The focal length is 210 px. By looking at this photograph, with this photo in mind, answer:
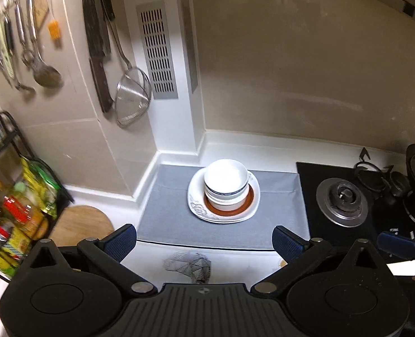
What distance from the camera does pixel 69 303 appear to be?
4.3 centimetres

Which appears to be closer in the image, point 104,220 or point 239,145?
point 104,220

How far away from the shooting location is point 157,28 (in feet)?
1.45

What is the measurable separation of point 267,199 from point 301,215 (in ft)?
0.39

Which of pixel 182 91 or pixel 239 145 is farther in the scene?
pixel 239 145

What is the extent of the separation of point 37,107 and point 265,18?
681 mm

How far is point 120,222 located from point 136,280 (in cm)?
58.5

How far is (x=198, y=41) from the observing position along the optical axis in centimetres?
57.8

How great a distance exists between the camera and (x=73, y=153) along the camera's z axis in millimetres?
499

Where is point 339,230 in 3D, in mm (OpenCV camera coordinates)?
(389, 180, 509)

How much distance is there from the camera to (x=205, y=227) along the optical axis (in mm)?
562

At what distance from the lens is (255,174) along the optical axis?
69.2 centimetres

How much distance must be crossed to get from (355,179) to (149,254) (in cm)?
74.6

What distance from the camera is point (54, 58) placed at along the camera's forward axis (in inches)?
11.83

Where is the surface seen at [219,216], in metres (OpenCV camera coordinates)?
(0.033, 0.132, 0.564)

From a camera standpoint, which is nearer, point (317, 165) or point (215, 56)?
point (215, 56)

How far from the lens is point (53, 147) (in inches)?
19.53

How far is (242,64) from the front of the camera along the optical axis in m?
0.61

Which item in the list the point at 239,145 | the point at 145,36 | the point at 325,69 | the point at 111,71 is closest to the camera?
the point at 111,71

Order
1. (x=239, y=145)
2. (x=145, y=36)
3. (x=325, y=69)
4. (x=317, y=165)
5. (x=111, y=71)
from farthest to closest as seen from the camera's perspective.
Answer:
1. (x=239, y=145)
2. (x=317, y=165)
3. (x=325, y=69)
4. (x=145, y=36)
5. (x=111, y=71)

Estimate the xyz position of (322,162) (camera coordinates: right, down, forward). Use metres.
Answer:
(0.443, -0.025, 0.718)

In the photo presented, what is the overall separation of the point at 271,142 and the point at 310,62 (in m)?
0.34

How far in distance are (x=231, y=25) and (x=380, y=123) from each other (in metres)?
0.67
